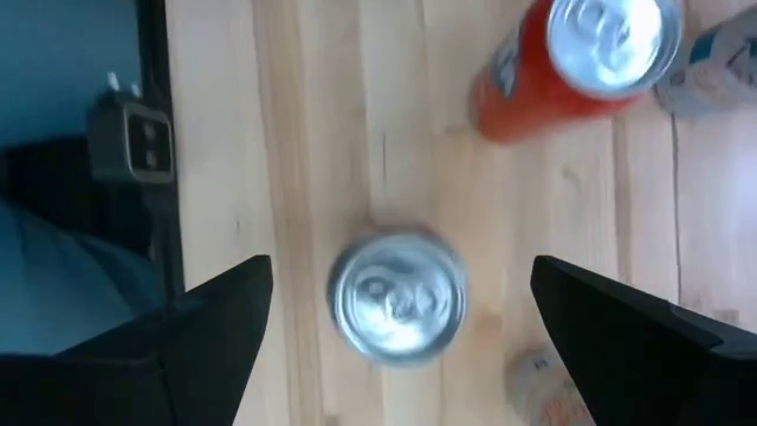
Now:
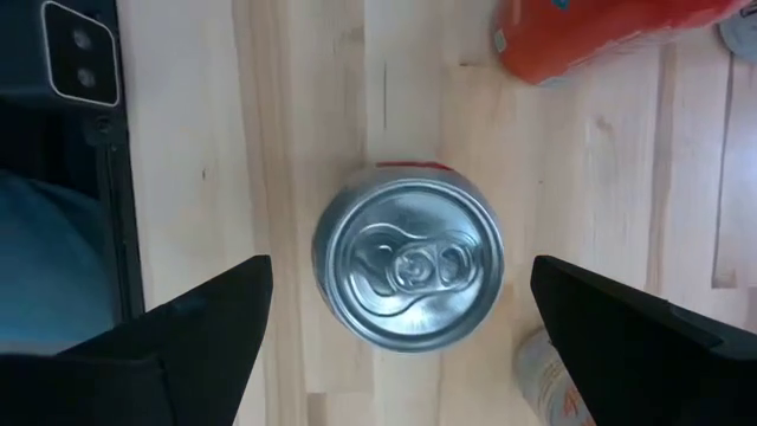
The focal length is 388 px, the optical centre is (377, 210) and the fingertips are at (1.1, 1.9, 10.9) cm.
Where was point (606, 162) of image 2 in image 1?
[573, 207]
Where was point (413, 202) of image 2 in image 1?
[400, 253]
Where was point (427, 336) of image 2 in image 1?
[413, 353]
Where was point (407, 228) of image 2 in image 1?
[396, 273]
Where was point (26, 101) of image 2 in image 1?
[109, 180]
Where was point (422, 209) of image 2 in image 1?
[406, 258]
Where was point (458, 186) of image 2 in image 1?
[432, 242]
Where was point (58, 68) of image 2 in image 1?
[134, 155]
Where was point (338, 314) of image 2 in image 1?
[346, 339]
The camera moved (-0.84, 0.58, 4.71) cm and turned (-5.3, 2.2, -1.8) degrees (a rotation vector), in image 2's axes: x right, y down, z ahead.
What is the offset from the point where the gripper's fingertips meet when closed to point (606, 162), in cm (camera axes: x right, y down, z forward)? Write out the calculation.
Match in image 1: (573, 207)
Lens distortion: small
With the camera's turn undone = (573, 207) rotated by (5.3, -2.2, 1.8) degrees = (556, 177)
Shift in x = 556 - 606 = -50 px
Pixels from centre = 556 - 377 = 179 px
Depth = (focal length × move right - pixels from centre × move ahead) / shift = (388 × (-0.84) - 179 × 4.71) / (-50) = (-325.92 - 843.09) / (-50) = -1169.01 / (-50) = 23.4 cm
Right of the camera ≈ 14.0 cm
Down from the camera ≈ -2.9 cm
From the fingertips = (right, down, depth) - fingertips = (14.0, -2.9, 23.4) - (1.1, 1.9, 10.9) = (12.9, -4.8, 12.5) cm
Would the fingertips close on that exact spot? no
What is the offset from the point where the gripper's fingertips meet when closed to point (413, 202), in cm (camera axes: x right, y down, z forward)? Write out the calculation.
Match in image 1: (400, 253)
Lens distortion: small
With the camera's turn undone = (400, 253) rotated by (5.3, -2.2, 1.8) degrees = (384, 217)
Shift in x = 384 - 413 = -29 px
Pixels from centre = 384 - 377 = 7 px
Depth = (focal length × move right - pixels from centre × move ahead) / shift = (388 × (-0.84) - 7 × 4.71) / (-29) = (-325.92 - 32.97) / (-29) = -358.89 / (-29) = 12.4 cm
Right of the camera = (x - centre x) × depth / focal length = (413 - 377) × 12.4 / 388 = 1.2 cm
Down from the camera = (y - centre y) × depth / focal length = (202 - 210) × 12.4 / 388 = -0.3 cm
From the fingertips = (right, down, depth) - fingertips = (1.2, -0.3, 12.4) - (1.1, 1.9, 10.9) = (0.1, -2.2, 1.5) cm
Would the fingertips close on that exact spot? no
